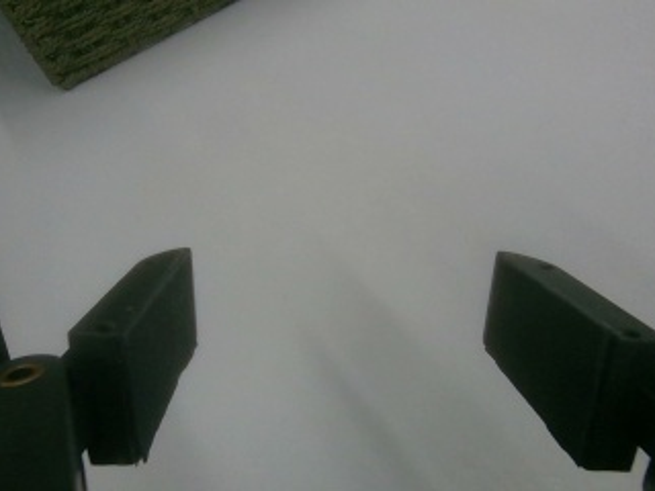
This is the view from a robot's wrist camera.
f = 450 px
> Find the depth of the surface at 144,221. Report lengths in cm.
~23.4cm
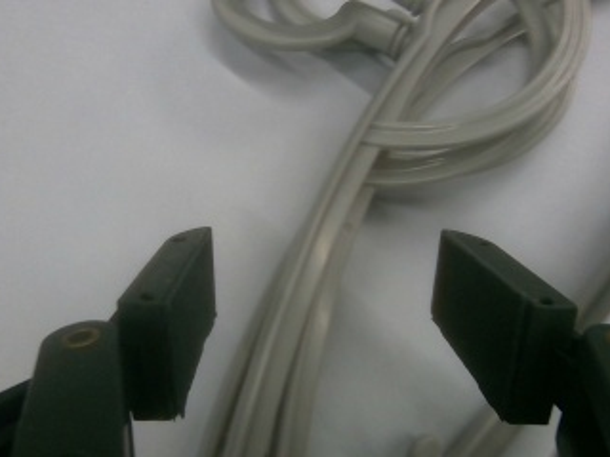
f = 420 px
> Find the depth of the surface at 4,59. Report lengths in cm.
~15.7cm
